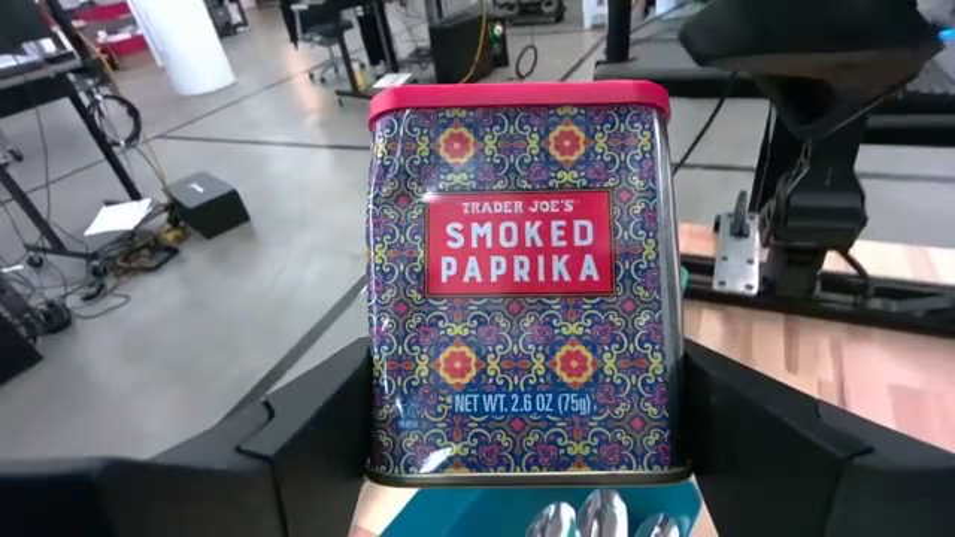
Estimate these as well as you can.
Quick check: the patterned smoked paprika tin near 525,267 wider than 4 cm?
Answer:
yes
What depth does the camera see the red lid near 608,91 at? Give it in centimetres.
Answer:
The camera sees the red lid near 608,91 at a depth of 9.4 cm.
